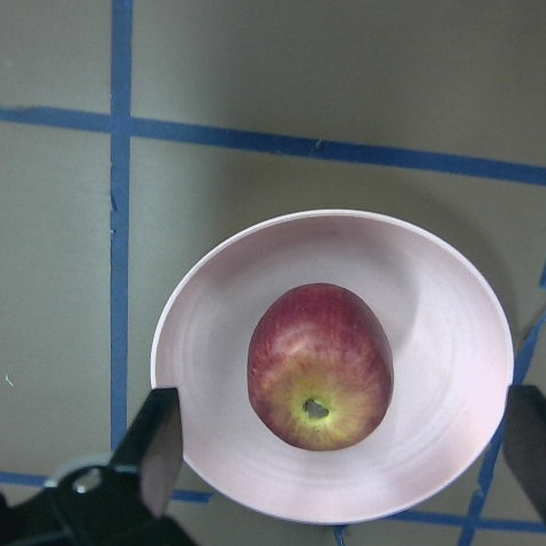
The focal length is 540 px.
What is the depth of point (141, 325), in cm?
31.0
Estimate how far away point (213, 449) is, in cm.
31.8
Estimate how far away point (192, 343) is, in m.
0.303
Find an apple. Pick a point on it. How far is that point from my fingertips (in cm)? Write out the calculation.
Where the fingertips would meet: at (340, 405), depth ≈ 15.9 cm
Apple: at (319, 362), depth ≈ 23.6 cm
Ahead = object depth - fingertip depth = 23.6 - 15.9 = 7.7 cm
Right of the fingertips ≈ -0.4 cm
Down from the fingertips ≈ 0.0 cm
Straight-line distance = √(ahead² + right² + down²) = √(7.7² + (-0.4)² + 0.0²) = 7.7 cm
